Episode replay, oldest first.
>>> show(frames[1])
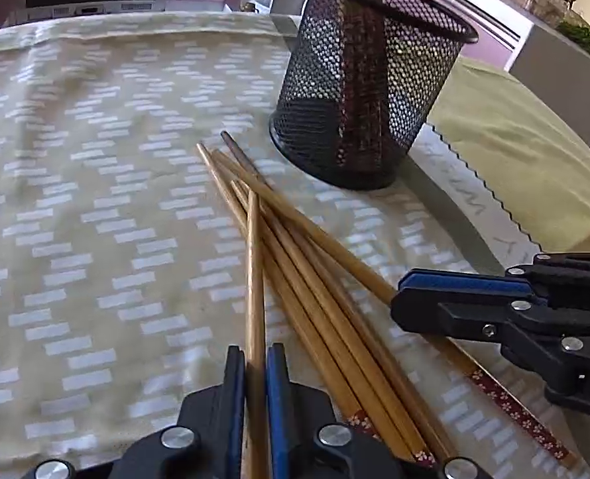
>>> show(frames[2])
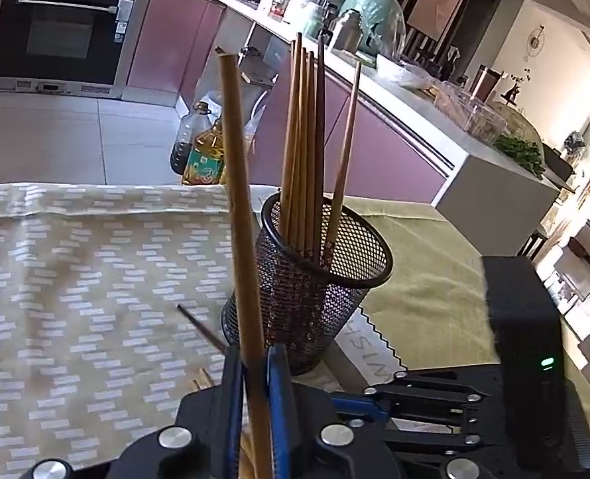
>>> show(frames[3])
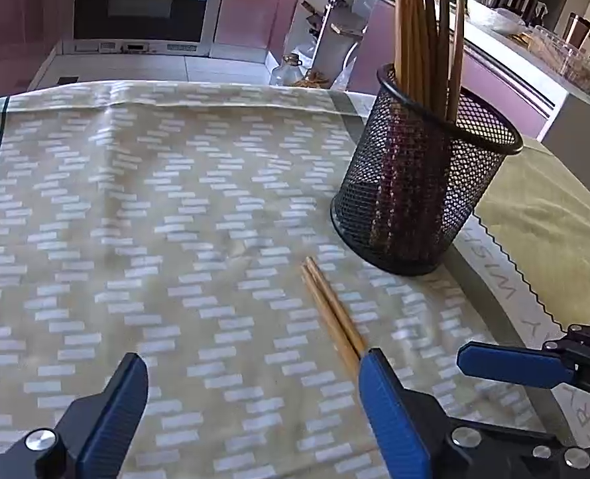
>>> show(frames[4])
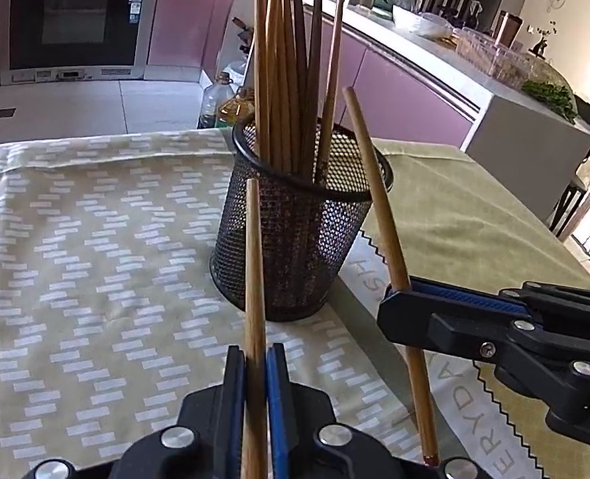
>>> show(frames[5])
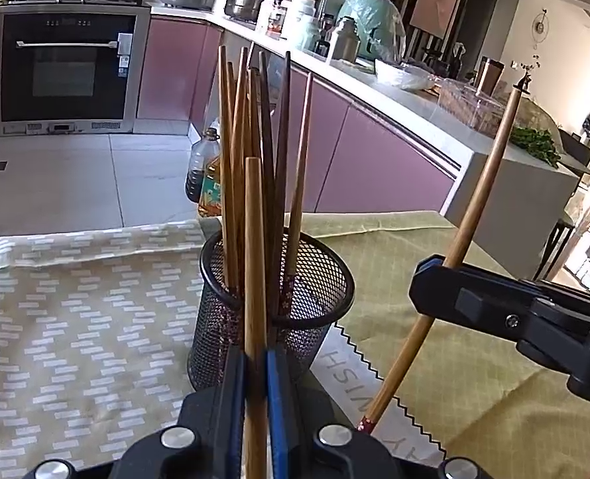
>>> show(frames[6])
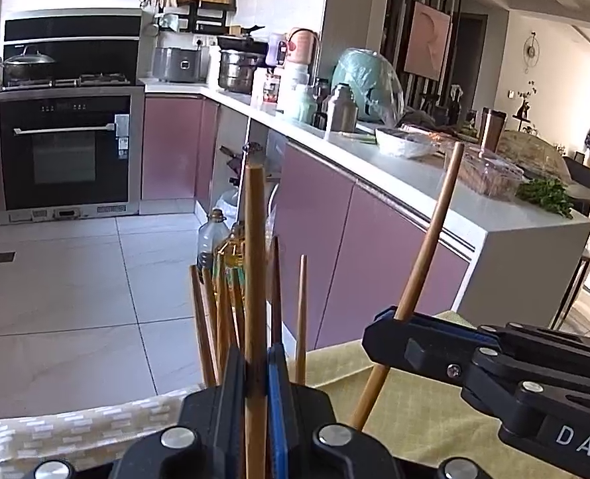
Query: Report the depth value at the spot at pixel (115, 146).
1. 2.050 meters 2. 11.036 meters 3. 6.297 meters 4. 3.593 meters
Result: 1.
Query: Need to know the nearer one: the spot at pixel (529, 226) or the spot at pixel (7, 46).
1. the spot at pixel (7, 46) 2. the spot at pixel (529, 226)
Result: 2.
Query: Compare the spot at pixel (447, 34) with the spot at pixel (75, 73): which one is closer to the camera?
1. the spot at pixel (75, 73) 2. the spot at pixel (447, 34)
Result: 1.
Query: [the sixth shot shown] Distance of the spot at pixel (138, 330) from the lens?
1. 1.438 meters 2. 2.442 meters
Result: 1.
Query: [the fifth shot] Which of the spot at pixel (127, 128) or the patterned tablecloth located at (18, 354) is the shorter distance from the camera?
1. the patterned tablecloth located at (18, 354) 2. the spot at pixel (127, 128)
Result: 1.
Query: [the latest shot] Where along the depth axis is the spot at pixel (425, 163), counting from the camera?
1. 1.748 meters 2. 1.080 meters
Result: 2.
